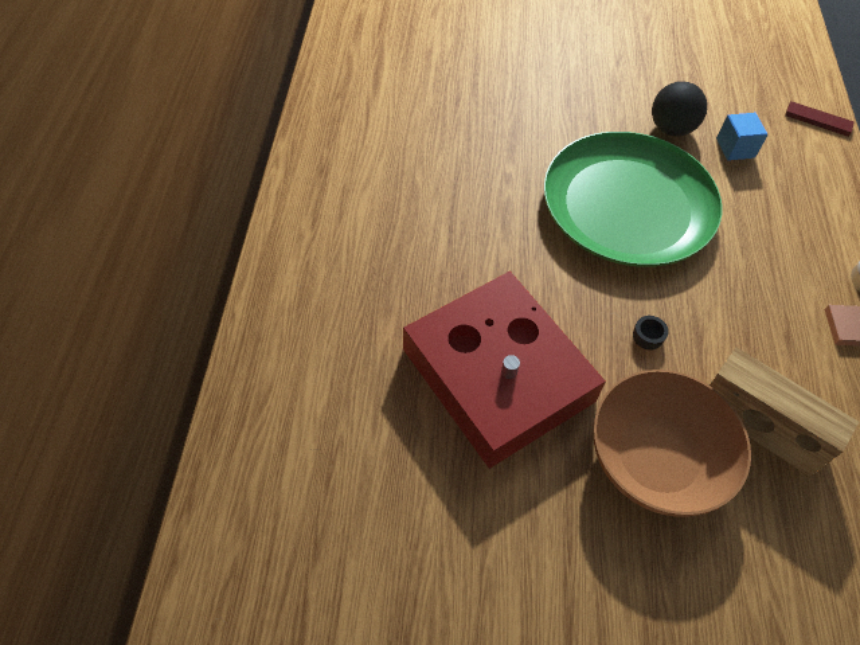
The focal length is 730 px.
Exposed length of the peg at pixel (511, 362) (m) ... 0.02 meters
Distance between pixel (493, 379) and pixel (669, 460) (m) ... 0.18 meters
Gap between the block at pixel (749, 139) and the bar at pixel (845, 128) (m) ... 0.08 meters
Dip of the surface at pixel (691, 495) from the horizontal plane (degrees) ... 33 degrees
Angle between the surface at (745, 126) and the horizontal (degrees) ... 1 degree
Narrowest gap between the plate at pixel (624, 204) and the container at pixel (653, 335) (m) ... 0.06 meters
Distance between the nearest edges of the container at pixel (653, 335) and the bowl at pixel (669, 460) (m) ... 0.05 meters
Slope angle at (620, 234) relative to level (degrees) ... 0 degrees
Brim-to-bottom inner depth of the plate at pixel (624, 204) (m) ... 0.02 meters
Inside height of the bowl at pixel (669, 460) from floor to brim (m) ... 0.04 meters
